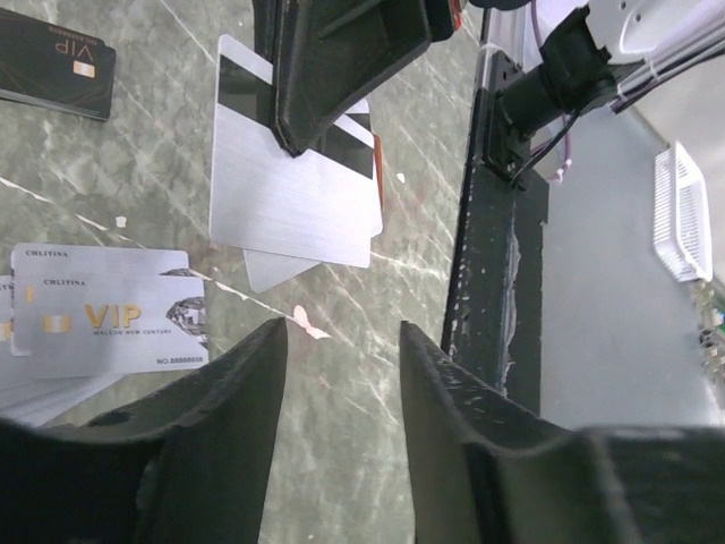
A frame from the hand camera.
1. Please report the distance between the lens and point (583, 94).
about 49.4 centimetres
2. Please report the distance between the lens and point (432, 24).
about 18.2 centimetres
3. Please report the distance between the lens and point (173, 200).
about 30.9 centimetres
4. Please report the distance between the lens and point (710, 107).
about 101.1 centimetres
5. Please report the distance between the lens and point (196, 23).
about 36.2 centimetres
